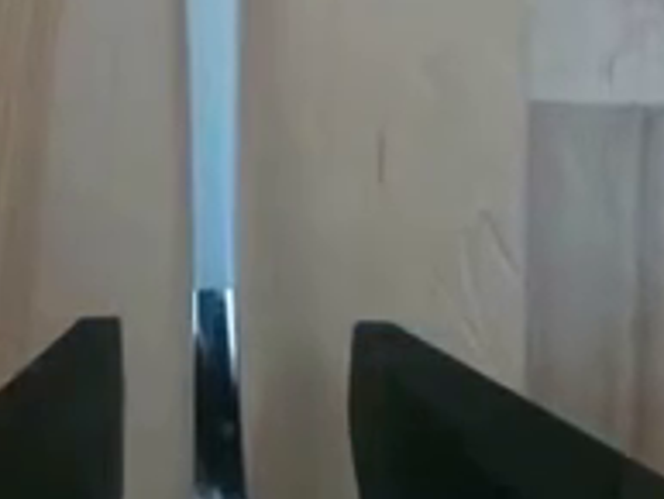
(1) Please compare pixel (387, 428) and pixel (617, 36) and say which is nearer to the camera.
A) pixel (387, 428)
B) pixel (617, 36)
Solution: A) pixel (387, 428)
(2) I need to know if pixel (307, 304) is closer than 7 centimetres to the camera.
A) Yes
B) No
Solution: B) No
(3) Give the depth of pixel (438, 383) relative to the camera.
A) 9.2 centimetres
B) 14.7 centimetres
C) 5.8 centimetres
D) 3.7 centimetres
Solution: A) 9.2 centimetres
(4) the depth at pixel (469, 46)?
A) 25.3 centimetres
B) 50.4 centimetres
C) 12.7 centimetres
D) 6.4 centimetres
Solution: C) 12.7 centimetres
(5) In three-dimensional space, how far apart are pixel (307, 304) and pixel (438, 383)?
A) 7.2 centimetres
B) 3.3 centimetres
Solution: B) 3.3 centimetres
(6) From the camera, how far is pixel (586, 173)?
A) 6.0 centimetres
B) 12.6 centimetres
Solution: B) 12.6 centimetres
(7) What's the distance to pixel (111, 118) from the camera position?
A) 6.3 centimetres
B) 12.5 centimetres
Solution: B) 12.5 centimetres
